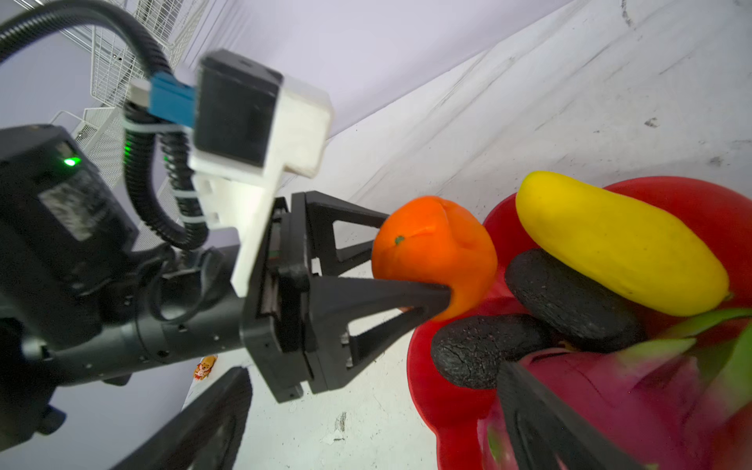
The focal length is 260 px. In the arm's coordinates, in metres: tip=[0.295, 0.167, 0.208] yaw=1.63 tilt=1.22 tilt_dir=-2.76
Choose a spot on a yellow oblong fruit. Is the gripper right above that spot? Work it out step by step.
Yellow oblong fruit: pixel (618, 244)
Where the gripper would land: (527, 406)
Error right in the image: about 0.096 m
Error up in the image: about 0.070 m
Image right, in the arm's axes = (cos(yaw), sin(yaw)) = (cos(1.63), sin(1.63)) = (-0.059, 0.998)
Image up, in the arm's axes = (-sin(yaw), cos(yaw)) = (-0.998, -0.059)
Move = error right * image right + error up * image up = 0.096 * (-0.059, 0.998) + 0.070 * (-0.998, -0.059) = (-0.076, 0.092) m
New position = tip + move = (0.295, 0.167) + (-0.076, 0.092) = (0.219, 0.259) m
Distance to move = sqrt((-0.076)^2 + 0.092^2) = 0.119 m
Lined up (within 0.02 m)? 0.119 >= 0.02, so no
